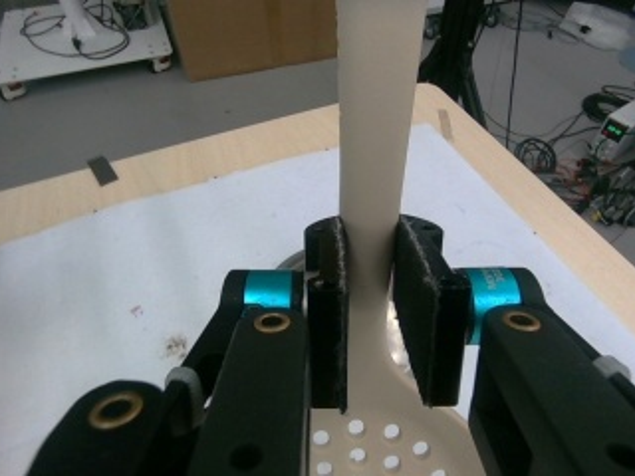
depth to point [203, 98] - 171 cm
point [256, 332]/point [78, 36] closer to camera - point [256, 332]
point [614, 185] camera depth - 134 cm
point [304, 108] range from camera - 166 cm
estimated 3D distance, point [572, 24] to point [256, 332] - 264 cm
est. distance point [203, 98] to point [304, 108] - 41 cm
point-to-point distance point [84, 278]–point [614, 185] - 150 cm
